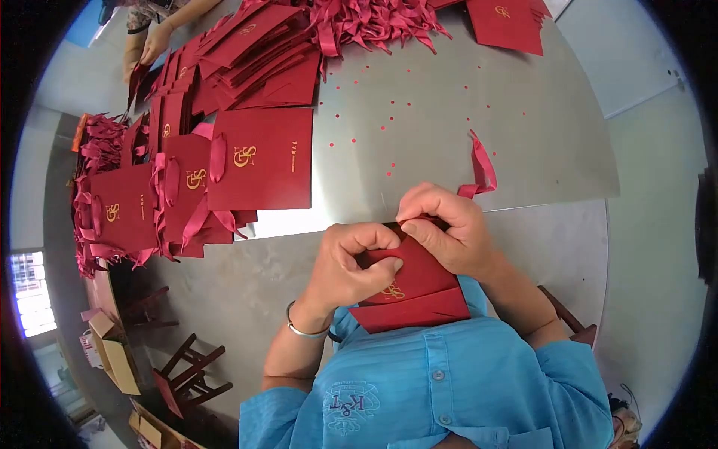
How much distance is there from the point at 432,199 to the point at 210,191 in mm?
263

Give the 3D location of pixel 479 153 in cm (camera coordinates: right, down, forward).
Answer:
(15.5, -9.9, 27.0)

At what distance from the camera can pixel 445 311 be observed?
24.1 cm

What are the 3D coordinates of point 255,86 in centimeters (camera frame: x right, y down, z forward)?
(-15.1, -19.5, 24.8)

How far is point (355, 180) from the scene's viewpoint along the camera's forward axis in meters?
0.29

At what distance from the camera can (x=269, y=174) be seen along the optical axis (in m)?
0.27

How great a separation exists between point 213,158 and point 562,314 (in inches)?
53.41

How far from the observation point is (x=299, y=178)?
0.927 feet

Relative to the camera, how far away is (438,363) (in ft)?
0.65

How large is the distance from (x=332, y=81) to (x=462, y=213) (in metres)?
0.26

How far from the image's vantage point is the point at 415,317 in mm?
258

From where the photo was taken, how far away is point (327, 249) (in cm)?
20.6

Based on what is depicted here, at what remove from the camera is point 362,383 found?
0.19 m

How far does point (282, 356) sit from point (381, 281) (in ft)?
0.64

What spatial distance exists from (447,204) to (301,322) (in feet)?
0.65

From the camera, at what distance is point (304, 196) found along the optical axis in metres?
0.29

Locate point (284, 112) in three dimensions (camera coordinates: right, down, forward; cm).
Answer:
(-10.8, -15.6, 27.2)
